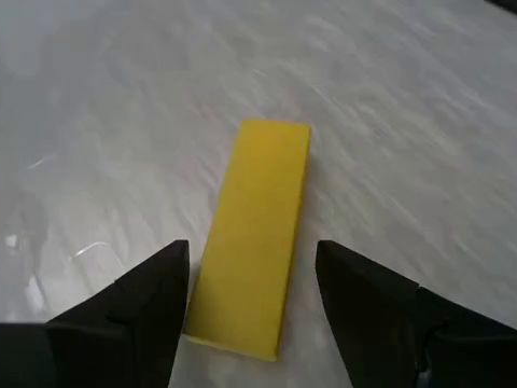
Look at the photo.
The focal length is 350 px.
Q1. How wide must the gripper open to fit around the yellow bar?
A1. 1.0 inches.

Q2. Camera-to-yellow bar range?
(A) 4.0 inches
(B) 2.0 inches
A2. (A)

